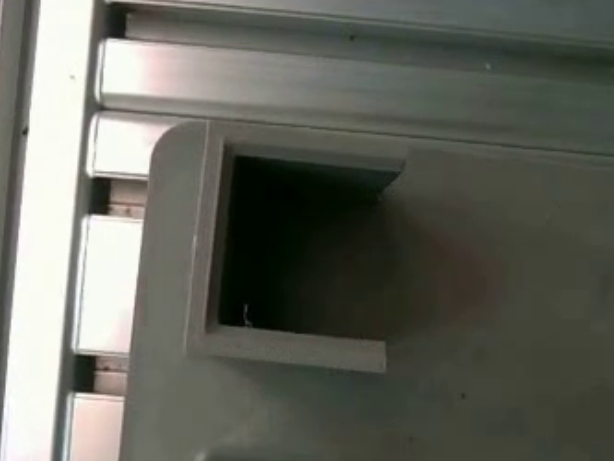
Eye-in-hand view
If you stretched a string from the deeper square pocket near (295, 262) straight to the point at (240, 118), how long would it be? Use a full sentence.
From the deeper square pocket near (295, 262) to the point at (240, 118) it is 37 mm.

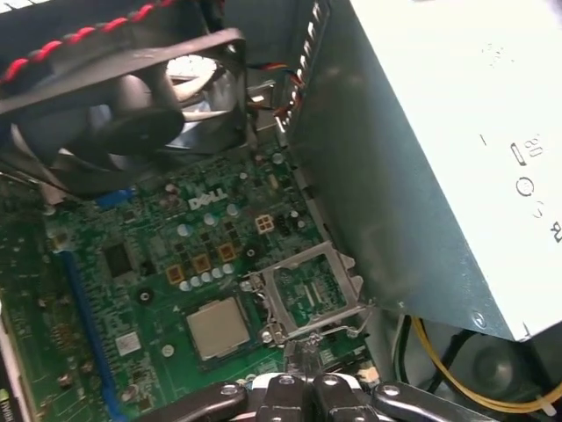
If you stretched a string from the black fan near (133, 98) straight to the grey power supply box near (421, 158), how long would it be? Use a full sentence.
From the black fan near (133, 98) to the grey power supply box near (421, 158) it is 106 mm.

